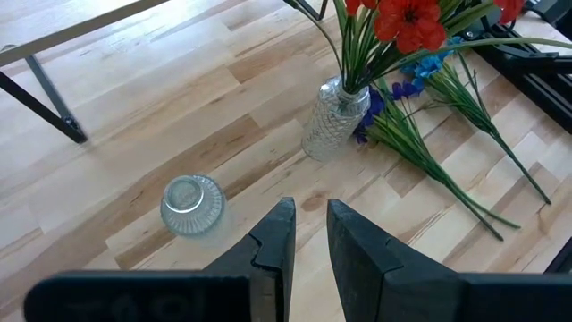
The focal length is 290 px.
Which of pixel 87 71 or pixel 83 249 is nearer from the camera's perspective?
pixel 83 249

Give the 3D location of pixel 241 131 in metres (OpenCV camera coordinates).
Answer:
(-0.063, -0.044, 0.393)

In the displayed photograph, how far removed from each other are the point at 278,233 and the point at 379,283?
0.03 m

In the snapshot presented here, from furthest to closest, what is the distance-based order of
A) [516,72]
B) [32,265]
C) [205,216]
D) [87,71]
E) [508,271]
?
1. [516,72]
2. [87,71]
3. [508,271]
4. [32,265]
5. [205,216]

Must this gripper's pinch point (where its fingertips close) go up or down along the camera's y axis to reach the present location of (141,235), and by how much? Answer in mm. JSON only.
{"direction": "down", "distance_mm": 64}

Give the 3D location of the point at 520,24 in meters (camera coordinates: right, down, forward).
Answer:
(0.435, -0.259, 0.535)

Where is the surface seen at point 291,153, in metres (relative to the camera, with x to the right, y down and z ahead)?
(0.005, -0.013, 0.390)

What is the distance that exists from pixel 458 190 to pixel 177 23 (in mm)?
483

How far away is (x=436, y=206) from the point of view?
38.5 centimetres

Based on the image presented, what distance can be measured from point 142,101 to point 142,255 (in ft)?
0.67

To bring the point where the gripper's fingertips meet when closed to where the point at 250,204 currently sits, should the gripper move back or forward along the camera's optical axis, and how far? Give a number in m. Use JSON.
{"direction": "forward", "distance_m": 0.249}

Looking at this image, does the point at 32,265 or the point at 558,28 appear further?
the point at 558,28

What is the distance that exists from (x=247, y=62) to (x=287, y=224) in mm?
398

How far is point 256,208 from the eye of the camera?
35.7 cm

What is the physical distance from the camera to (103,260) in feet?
1.04

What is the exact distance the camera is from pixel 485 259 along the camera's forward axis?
1.198ft

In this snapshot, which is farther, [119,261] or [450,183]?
[450,183]

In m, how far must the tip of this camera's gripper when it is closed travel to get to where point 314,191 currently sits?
0.27

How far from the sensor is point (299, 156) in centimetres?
39.0

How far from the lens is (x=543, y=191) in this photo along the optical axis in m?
0.41

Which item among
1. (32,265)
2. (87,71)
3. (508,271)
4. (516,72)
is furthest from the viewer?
(516,72)

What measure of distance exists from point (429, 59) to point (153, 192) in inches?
16.28

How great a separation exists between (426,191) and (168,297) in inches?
16.17

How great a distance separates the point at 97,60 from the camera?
16.09 inches

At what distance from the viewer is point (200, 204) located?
243mm

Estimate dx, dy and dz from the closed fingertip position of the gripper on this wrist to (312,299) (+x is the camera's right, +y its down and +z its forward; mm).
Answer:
(18, 135, 216)

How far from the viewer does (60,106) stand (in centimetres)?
37.3
